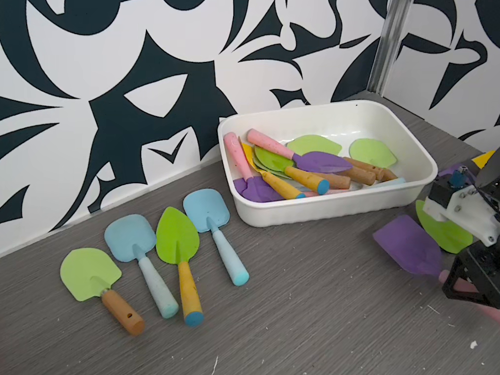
(1) To lose sight of the white storage box seen at (359, 118) as quickly as possible by panning, which way should the camera go, left or right?
Solution: Left
(2) Could the gripper sweep through the whole right half of the photo and hit the part of the white storage box seen at (359, 118)?
Solution: Yes
